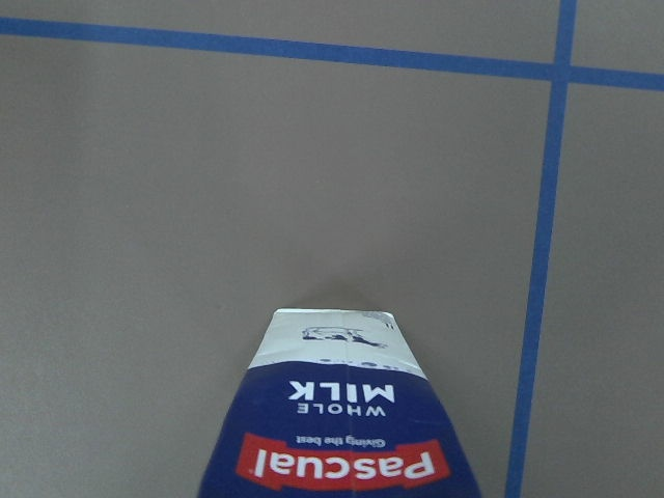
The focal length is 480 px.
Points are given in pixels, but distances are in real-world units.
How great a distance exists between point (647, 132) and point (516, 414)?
0.635 ft

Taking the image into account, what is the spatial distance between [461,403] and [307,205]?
0.158m

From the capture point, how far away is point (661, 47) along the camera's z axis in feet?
0.954

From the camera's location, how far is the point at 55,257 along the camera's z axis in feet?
0.973

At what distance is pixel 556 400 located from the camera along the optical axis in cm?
30.7

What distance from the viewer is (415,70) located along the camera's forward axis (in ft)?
0.953

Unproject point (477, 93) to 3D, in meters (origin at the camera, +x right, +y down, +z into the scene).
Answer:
(0.088, -0.096, 0.292)

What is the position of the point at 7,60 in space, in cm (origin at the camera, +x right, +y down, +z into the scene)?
(-19.4, -11.5, 28.7)

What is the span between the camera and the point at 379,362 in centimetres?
19.4

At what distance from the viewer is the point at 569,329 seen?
0.304m

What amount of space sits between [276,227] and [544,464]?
0.229m

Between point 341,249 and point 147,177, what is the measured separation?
12.6 cm

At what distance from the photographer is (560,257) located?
30.0 cm

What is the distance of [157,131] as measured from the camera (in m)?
0.291

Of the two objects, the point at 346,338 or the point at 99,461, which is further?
the point at 99,461

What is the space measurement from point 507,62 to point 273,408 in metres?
0.245

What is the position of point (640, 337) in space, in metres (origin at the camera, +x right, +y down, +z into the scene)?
(0.195, 0.054, 0.305)

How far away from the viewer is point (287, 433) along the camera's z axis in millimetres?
149

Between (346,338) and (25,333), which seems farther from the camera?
(25,333)

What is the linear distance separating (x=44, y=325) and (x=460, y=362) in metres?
0.261
